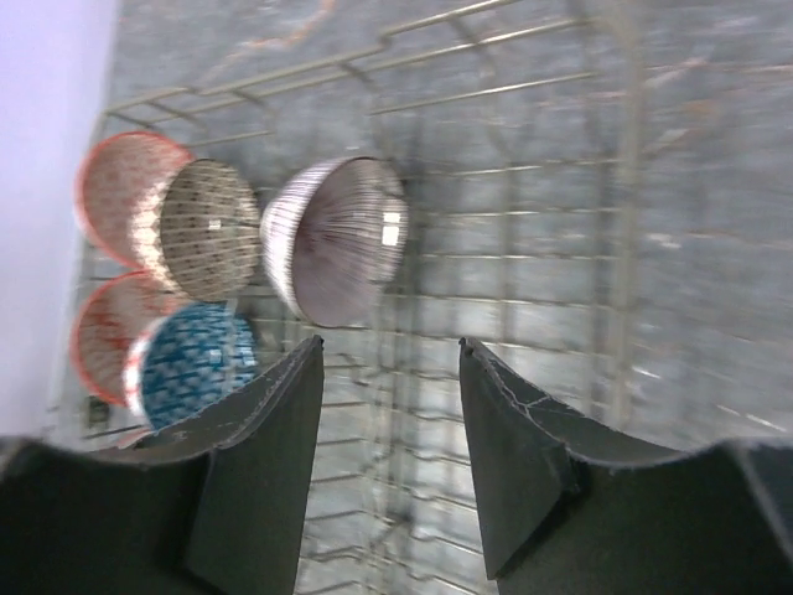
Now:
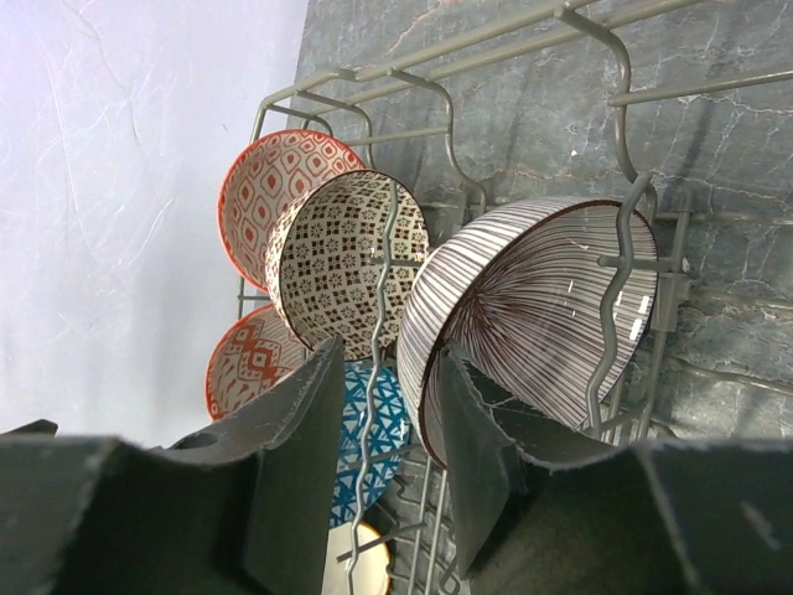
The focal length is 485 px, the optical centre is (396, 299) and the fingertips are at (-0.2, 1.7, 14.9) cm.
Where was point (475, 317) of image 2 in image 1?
[304, 245]
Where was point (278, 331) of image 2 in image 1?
[129, 305]
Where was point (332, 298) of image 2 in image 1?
[186, 263]
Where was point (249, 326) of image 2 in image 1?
[102, 300]
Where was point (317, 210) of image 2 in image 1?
[170, 193]
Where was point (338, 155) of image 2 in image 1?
[174, 155]
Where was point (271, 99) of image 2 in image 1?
[116, 107]
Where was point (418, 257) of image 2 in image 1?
[252, 228]
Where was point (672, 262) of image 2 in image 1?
[410, 200]
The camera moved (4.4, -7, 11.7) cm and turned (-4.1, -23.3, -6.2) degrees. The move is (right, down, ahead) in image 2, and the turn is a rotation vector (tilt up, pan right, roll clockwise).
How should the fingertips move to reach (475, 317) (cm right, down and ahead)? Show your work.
In image 1: (304, 245)
Lens distortion: small
Without the rotation = (304, 245) rotated by (4.1, 23.3, 6.2) degrees = (512, 210)
Parallax in y = 210 − 317 = -107 px
Pixels from centre = 210 − 299 = -89 px
Depth = (focal length × move down − pixels from centre × move ahead) / parallax = (485 × (-7) − (-89) × 11.7) / (-107) = (-3395 − (-1041.3)) / (-107) = -2353.7 / (-107) = 22.0 cm
Right of the camera = (x − centre x) × depth / focal length = (475 − 396) × 22.0 / 485 = 3.6 cm
Down from the camera = (y − centre y) × depth / focal length = (317 − 299) × 22.0 / 485 = 0.8 cm
Offset = (right, down, depth) − fingertips = (3.6, 0.8, 22.0) − (-0.2, 1.7, 14.9) = (3.8, -0.9, 7.1) cm
If I closed now, would that point be between the fingertips? no
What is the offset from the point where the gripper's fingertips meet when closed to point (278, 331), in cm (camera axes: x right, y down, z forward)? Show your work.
In image 1: (129, 305)
Lens distortion: small
Without the rotation = (129, 305) rotated by (4.1, 23.3, 6.2) degrees = (351, 256)
Parallax in y = 256 − 331 = -75 px
Pixels from centre = 256 − 299 = -43 px
Depth = (focal length × move down − pixels from centre × move ahead) / parallax = (485 × (-7) − (-43) × 11.7) / (-75) = (-3395 − (-503.1)) / (-75) = -2891.9 / (-75) = 38.6 cm
Right of the camera = (x − centre x) × depth / focal length = (278 − 396) × 38.6 / 485 = -9.4 cm
Down from the camera = (y − centre y) × depth / focal length = (331 − 299) × 38.6 / 485 = 2.5 cm
Offset = (right, down, depth) − fingertips = (-9.4, 2.5, 38.6) − (-0.2, 1.7, 14.9) = (-9.2, 0.8, 23.7) cm
If I closed now, would that point be between the fingertips? no
